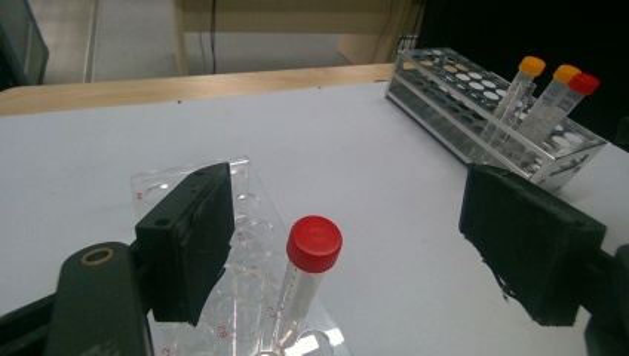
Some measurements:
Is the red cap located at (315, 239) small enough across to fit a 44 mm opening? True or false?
true

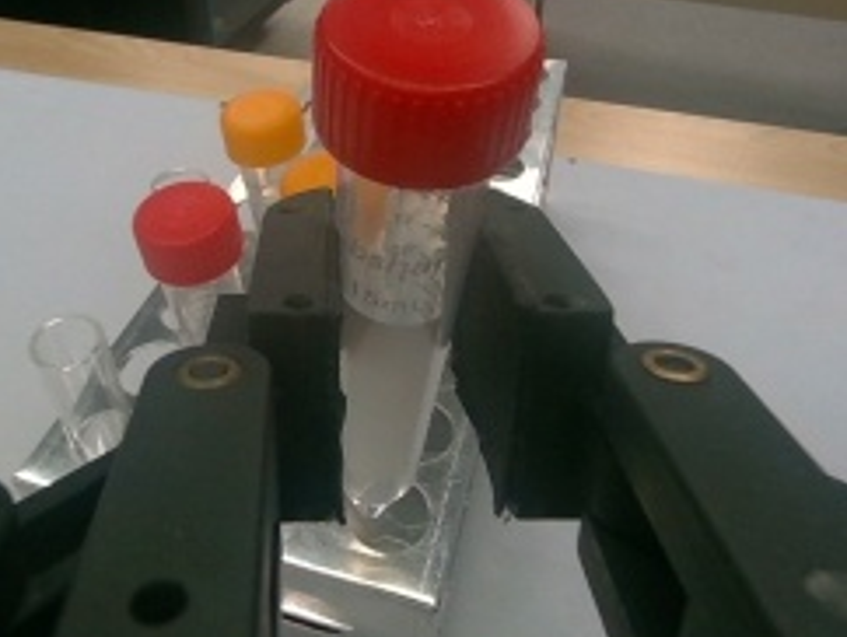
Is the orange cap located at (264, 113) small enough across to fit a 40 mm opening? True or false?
true

